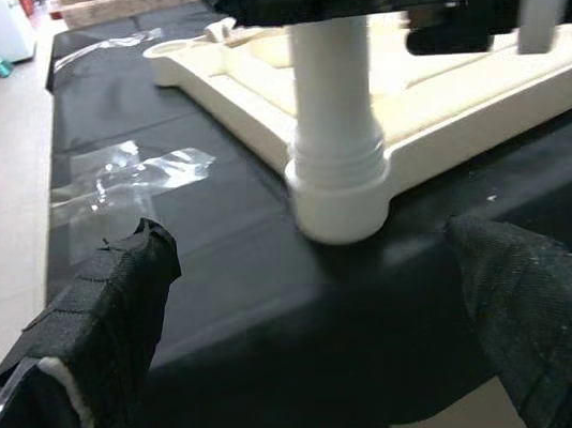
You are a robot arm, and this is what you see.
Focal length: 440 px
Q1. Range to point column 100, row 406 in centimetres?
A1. 6.7

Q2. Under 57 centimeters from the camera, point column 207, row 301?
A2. Yes.

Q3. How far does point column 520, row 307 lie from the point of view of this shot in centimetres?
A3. 7.7

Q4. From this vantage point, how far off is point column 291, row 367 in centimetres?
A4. 22.9

